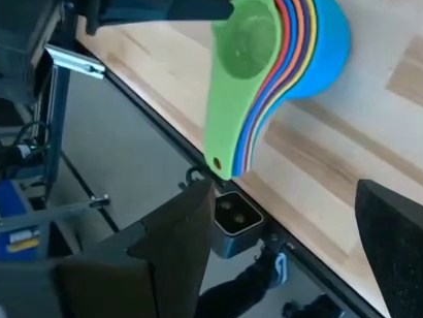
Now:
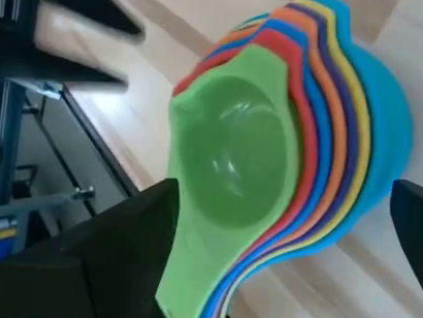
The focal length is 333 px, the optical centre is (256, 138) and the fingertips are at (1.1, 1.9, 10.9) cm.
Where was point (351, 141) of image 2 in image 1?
[306, 22]
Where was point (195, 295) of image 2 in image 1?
[232, 121]
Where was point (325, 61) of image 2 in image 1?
out of view
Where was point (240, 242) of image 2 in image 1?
[254, 83]
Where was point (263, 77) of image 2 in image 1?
out of view
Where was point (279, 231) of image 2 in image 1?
[275, 72]
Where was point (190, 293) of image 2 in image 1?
[228, 122]
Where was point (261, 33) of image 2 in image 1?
out of view
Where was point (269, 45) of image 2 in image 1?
out of view
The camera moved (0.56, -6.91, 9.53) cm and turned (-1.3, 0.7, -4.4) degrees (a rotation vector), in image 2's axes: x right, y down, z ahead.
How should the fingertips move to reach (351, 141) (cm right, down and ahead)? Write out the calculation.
Same point in image 1: (306, 22)
Lens distortion: small
With the camera's turn undone = (306, 22) rotated by (1.3, -0.7, 4.4) degrees = (311, 18)
Shift in y = 18 − 141 = -123 px
Pixels from centre = 18 − 138 = -120 px
Depth = (focal length × move down − pixels from centre × move ahead) / shift = (333 × (-6.91) − (-120) × 9.53) / (-123) = (-2301.03 − (-1143.6)) / (-123) = -1157.43 / (-123) = 9.4 cm
Right of the camera = (x − centre x) × depth / focal length = (351 − 256) × 9.4 / 333 = 2.7 cm
Down from the camera = (y − centre y) × depth / focal length = (141 − 138) × 9.4 / 333 = 0.1 cm
From the fingertips = (right, down, depth) − fingertips = (2.7, 0.1, 9.4) − (1.1, 1.9, 10.9) = (1.6, -1.8, -1.5) cm
Between the fingers? no
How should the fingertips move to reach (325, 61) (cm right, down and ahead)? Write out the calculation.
Same point in image 1: out of view, so can't triangulate
Depth by eye ≈ 9.5 cm
Right of the camera = (x − centre x) × depth / focal length = (325 − 256) × 9.5 / 333 = 2.0 cm
Down from the camera = (y − centre y) × depth / focal length = (61 − 138) × 9.5 / 333 = -2.2 cm
From the fingertips = (right, down, depth) − fingertips = (2.0, -2.2, 9.5) − (1.1, 1.9, 10.9) = (0.9, -4.1, -1.4) cm
Between the fingers? no
